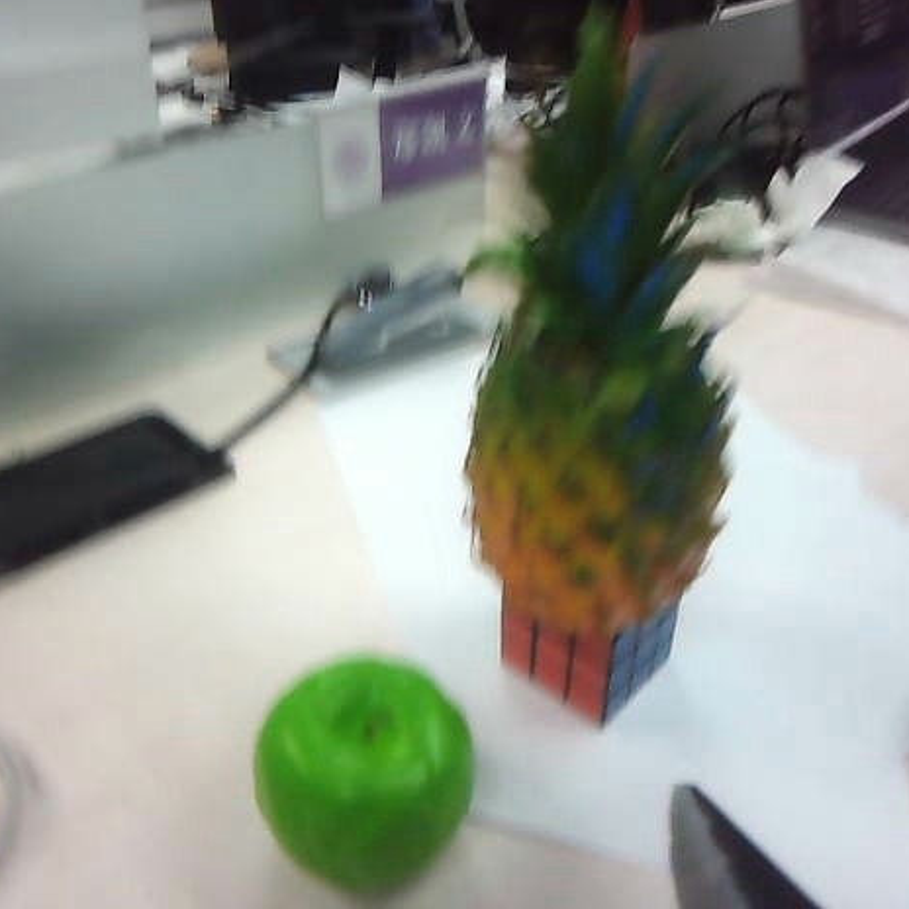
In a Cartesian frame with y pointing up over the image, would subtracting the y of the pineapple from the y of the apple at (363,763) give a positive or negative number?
negative

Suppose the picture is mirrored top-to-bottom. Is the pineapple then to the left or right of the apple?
right

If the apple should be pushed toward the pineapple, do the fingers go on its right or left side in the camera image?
left

